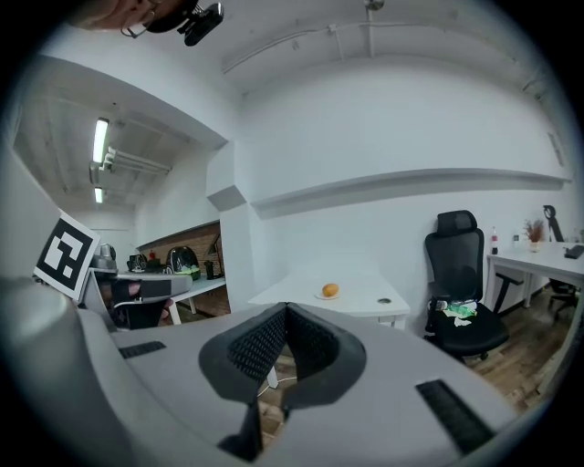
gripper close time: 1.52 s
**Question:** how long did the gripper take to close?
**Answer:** the gripper took 1.52 s to close.

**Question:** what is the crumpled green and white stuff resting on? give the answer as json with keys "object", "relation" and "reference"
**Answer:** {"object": "crumpled green and white stuff", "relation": "on", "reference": "seat of the black office chair"}

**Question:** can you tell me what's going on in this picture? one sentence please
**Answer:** it's a fisheye view from a gripper in a white-walled office, with a small white table holding an orange object, a black office chair, and some desks around the room.

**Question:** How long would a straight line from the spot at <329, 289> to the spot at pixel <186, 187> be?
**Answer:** 2.307 metres

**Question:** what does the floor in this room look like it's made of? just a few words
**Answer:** brown wood or wood-look planks

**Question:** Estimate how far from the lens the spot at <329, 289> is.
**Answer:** 0.676 metres

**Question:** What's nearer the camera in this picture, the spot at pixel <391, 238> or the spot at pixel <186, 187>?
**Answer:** The spot at pixel <391, 238>

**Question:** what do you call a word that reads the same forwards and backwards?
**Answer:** a palindrome

